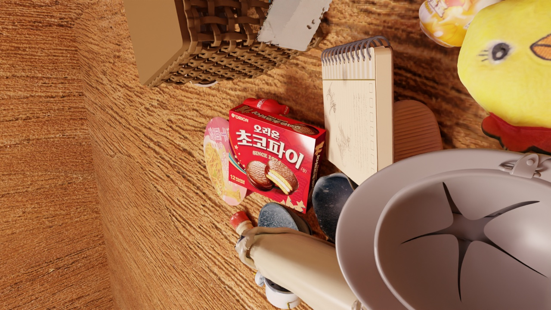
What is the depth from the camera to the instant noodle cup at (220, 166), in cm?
79.6
